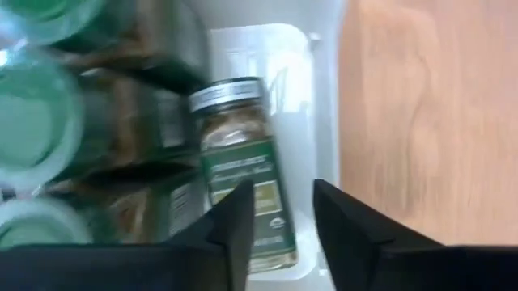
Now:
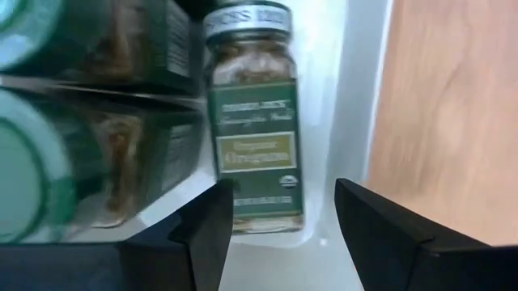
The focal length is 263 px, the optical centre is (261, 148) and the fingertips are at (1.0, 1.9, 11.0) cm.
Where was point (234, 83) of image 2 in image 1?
[220, 146]
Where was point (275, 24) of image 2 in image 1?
[247, 94]
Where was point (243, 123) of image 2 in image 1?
[231, 179]
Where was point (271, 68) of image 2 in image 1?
[249, 130]
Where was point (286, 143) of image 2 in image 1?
[270, 191]
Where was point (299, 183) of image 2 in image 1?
[287, 223]
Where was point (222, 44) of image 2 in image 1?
[206, 116]
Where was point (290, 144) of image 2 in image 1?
[274, 191]
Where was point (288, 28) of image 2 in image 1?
[259, 94]
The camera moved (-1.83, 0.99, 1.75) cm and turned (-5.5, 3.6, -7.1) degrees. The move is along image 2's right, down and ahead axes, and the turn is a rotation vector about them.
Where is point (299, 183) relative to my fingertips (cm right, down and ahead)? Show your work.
Same point in image 1: (287, 223)
Lens distortion: small
With the camera's turn undone = (287, 223) rotated by (5.5, -3.6, 7.1) degrees = (262, 198)
Parallax in x = 262 - 299 = -37 px
Pixels from centre = 262 - 261 = 1 px
Depth = (focal length * move right - pixels from centre * move ahead) / parallax = (263 * (-1.83) - 1 * 1.75) / (-37) = (-481.29 - 1.75) / (-37) = -483.04 / (-37) = 13.1 cm
Right of the camera = (x - centre x) * depth / focal length = (299 - 261) * 13.1 / 263 = 1.9 cm
Down from the camera = (y - centre y) * depth / focal length = (183 - 148) * 13.1 / 263 = 1.7 cm
From the fingertips = (right, down, depth) - fingertips = (1.9, 1.7, 13.1) - (1.0, 1.9, 11.0) = (0.9, -0.2, 2.1) cm
Is that point where the fingertips would close? no
